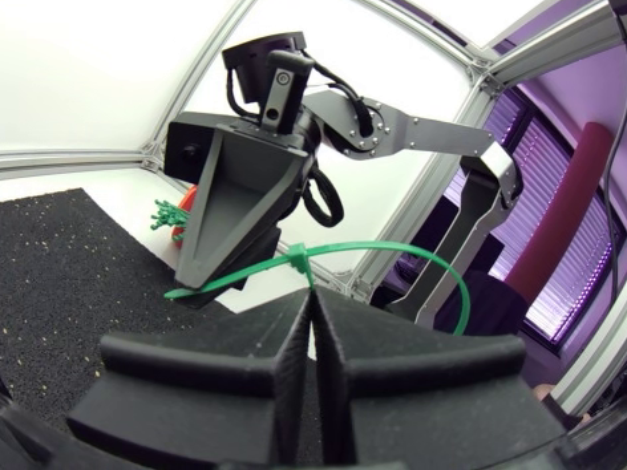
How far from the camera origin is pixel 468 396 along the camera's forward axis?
3.5 cm

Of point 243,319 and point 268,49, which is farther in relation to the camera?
point 268,49

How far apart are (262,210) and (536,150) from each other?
306.7 centimetres

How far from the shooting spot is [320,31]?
0.699 metres

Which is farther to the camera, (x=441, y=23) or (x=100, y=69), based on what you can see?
(x=441, y=23)

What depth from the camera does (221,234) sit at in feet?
0.418

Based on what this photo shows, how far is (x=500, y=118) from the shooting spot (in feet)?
7.084

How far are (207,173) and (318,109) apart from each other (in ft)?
0.426

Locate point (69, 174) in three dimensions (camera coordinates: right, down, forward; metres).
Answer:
(-0.519, -0.117, 0.477)

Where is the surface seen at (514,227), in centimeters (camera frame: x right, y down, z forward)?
(189.3, -3.5, 238.5)

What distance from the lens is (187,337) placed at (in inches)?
1.90

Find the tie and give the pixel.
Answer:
(391,248)

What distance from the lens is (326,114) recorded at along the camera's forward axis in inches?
9.08

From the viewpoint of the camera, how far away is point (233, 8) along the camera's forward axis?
667mm

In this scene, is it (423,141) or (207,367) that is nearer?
(207,367)

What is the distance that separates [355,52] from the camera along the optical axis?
70.8 cm

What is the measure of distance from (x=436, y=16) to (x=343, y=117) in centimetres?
66.2

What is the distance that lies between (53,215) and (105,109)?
32.5 centimetres
